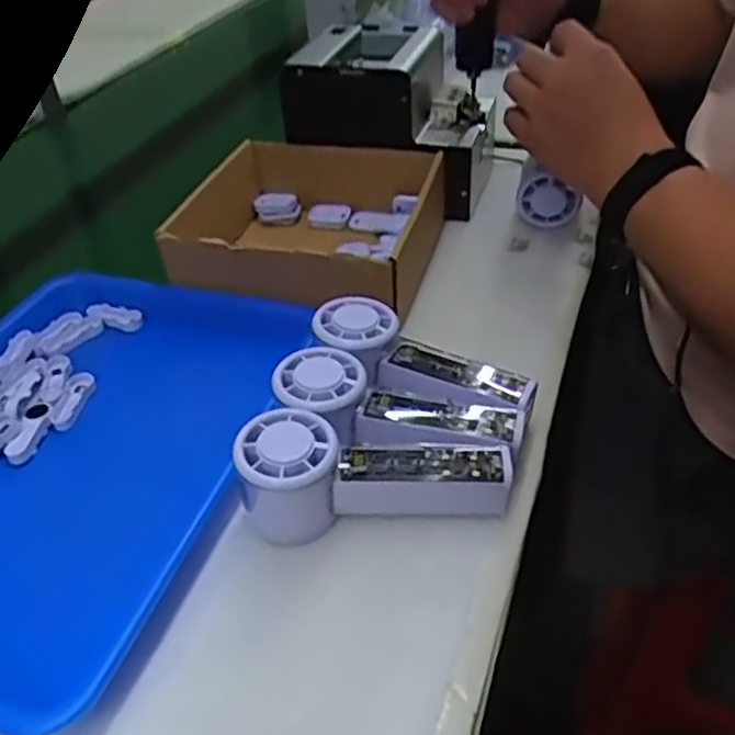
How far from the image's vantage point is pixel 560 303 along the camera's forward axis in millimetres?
615

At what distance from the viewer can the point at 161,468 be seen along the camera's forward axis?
462 mm

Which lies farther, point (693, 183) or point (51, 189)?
point (51, 189)

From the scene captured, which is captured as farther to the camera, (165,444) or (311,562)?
(165,444)

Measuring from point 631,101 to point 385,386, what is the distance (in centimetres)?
30.1

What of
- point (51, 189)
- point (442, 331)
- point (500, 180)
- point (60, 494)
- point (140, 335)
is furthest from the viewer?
point (51, 189)

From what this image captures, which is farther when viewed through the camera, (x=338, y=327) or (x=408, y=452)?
(x=338, y=327)

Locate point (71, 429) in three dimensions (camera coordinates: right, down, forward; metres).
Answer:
(-0.205, 0.043, 0.499)

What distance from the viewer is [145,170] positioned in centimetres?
108.8

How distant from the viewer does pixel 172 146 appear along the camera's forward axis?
105.6 cm

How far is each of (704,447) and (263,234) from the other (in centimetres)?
44.1

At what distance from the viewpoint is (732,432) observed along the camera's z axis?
0.58 m

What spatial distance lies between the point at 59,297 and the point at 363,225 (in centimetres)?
28.7

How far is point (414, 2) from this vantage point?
757 millimetres

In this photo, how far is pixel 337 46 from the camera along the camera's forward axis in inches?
28.87

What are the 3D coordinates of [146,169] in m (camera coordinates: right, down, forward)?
(-0.333, -0.299, 1.088)

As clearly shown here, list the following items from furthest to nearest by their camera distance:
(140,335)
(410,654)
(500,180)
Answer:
1. (500,180)
2. (140,335)
3. (410,654)

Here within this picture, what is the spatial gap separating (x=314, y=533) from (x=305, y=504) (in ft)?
0.06

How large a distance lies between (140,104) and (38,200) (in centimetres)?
22.4

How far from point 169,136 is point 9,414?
662 mm

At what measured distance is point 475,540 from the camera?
1.358ft

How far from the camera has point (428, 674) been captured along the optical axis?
1.162 feet

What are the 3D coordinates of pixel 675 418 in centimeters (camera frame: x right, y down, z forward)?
(26.4, 4.4, 61.9)
